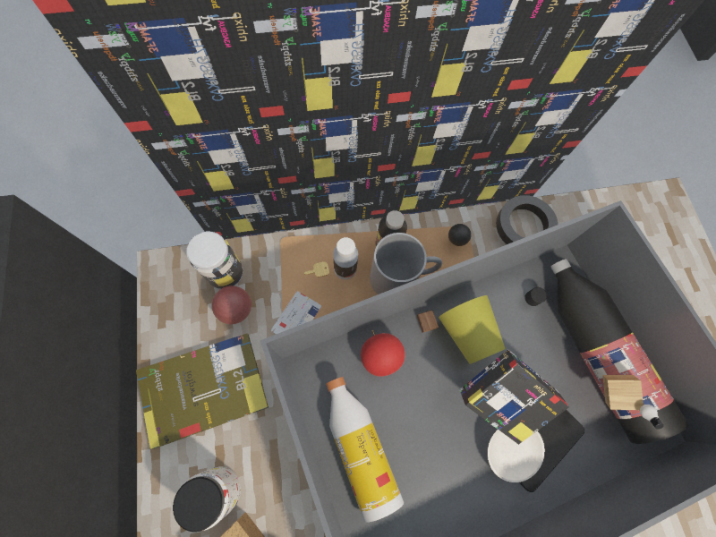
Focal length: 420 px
1. Camera distance of the ball seen at (459, 234)? Measure in centimetres. Answer in a sentence.
Looking through the camera, the ball seen at (459, 234) is about 78.6 cm away.
2. Which is at a greater distance from the camera, the spot at pixel (13, 199) or the spot at pixel (238, 464)? Answer in a sentence.
Given the spot at pixel (13, 199) and the spot at pixel (238, 464), the farther one from the lens is the spot at pixel (238, 464).
3. Does the bulb seen at (651, 415) lie beyond 30 cm of the camera? (yes/no)
Yes.
4. Report the depth value at the jar seen at (214, 259). Measure in centimetres. Answer in a sentence.
In this image, the depth of the jar seen at (214, 259) is roughly 67.2 cm.
